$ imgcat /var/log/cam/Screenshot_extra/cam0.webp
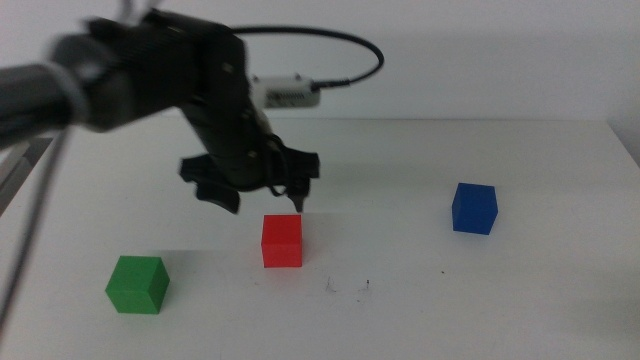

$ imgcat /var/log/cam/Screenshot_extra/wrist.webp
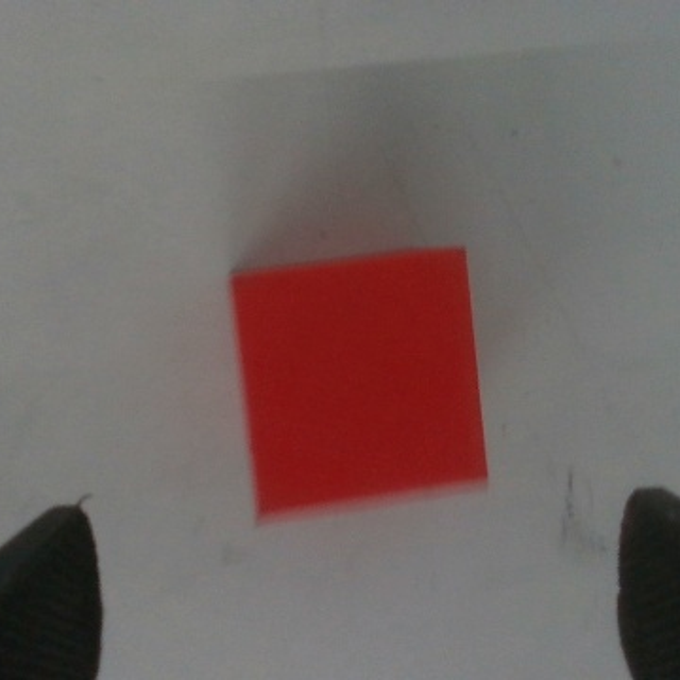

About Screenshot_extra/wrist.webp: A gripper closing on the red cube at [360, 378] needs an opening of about 5.0 cm.
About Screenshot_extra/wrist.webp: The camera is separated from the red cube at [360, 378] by 17.9 cm.
